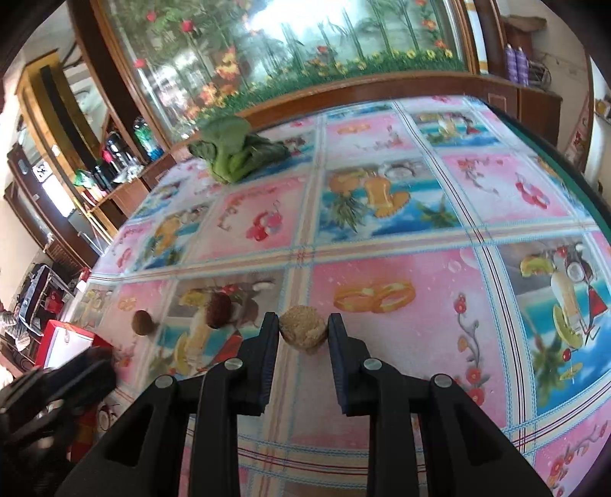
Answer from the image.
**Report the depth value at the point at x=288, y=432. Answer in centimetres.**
10.4 centimetres

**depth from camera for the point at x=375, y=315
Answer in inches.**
5.4 inches

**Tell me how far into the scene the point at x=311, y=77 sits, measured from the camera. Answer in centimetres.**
88.4 centimetres

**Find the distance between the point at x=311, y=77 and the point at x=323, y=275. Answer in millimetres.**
1135 millimetres

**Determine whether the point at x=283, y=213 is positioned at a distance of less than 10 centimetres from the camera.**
No

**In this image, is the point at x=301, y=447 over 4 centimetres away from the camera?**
Yes

